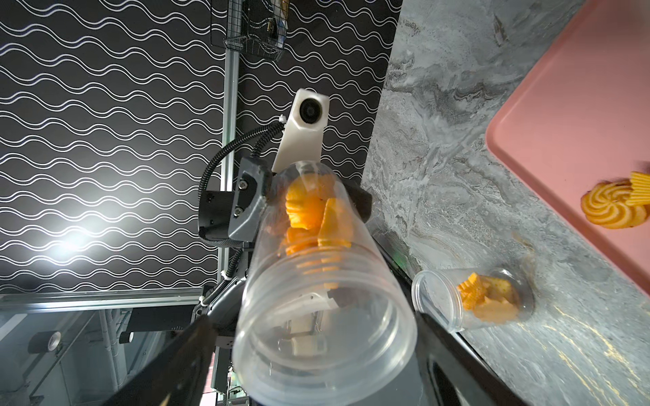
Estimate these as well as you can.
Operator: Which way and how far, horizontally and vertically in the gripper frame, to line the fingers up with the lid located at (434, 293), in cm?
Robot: Move 13.7 cm right and 12.2 cm down.
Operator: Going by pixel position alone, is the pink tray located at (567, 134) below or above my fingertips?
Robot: In the shot, the pink tray located at (567, 134) is above the fingertips.
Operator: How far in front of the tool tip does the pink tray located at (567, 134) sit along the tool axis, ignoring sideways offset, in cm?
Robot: 19.2 cm from the fingertips.
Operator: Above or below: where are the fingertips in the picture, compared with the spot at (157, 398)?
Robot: The fingertips appear above the spot at (157, 398) in the picture.
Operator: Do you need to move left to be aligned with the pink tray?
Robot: no
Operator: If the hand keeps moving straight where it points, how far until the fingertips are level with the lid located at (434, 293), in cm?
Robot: Roughly 12.8 cm.
